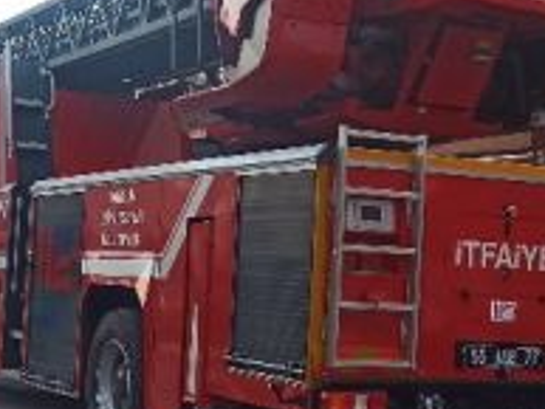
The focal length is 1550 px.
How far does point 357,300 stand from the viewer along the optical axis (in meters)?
8.67

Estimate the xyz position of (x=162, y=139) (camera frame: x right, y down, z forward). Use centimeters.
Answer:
(-91, -53, 1274)

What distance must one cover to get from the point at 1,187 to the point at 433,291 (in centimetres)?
554

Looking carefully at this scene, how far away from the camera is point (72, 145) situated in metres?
13.2

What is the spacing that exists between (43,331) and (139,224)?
214cm

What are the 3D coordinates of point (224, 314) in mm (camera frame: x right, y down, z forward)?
(-294, 673, 9436)

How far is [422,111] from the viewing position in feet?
33.5

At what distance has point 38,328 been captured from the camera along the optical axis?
41.0 ft

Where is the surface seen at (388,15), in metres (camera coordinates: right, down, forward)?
(0.73, -1.20, 9.89)

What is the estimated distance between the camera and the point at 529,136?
10.4 meters

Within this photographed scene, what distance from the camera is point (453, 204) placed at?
8.99 metres

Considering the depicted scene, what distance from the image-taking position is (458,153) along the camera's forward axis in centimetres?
968

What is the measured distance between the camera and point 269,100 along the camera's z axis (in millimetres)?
10279

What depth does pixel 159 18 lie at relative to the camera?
1233cm

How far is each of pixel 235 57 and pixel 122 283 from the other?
5.88ft
